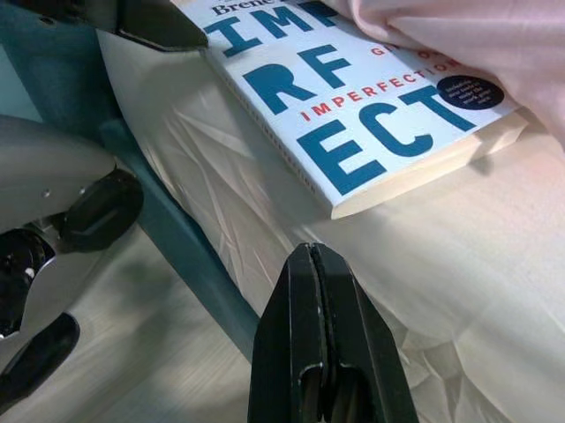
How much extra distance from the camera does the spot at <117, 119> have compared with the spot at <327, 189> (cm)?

32

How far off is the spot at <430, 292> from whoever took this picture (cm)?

17

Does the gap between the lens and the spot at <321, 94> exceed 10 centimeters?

Yes

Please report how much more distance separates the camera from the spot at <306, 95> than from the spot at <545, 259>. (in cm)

5

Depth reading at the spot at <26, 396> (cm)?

53

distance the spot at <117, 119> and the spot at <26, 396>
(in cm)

43

